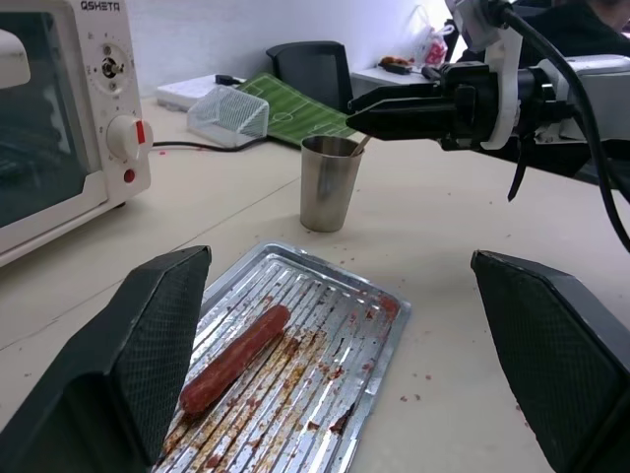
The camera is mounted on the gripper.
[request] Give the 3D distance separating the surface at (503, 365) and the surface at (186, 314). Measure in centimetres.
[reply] Around 7.0 centimetres.
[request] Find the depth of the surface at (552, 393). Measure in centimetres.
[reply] About 6.9 centimetres from the camera.
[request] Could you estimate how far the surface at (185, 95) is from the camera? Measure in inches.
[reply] Its depth is about 27.1 inches.
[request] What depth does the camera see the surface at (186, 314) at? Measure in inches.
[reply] The surface at (186, 314) sits about 3.3 inches away.
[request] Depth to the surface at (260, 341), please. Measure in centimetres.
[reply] Estimated at 25.6 centimetres.
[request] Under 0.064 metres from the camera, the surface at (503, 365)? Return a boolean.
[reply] False
